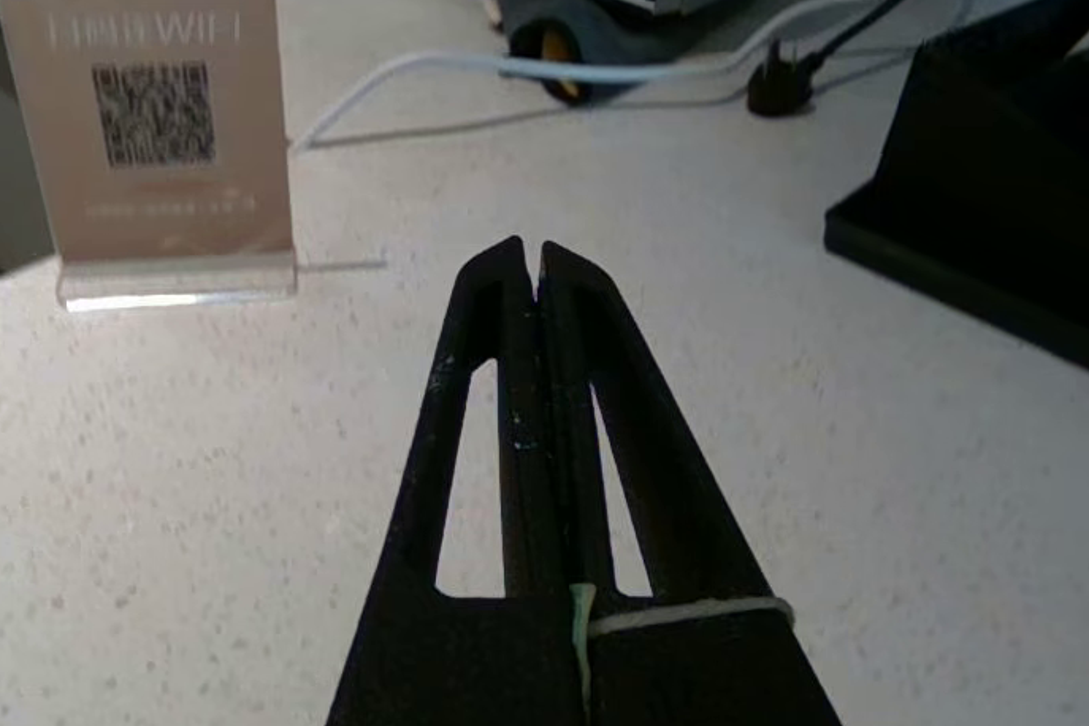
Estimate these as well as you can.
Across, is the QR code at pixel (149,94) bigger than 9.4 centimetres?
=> nope
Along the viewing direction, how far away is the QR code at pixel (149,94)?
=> approximately 15.8 inches
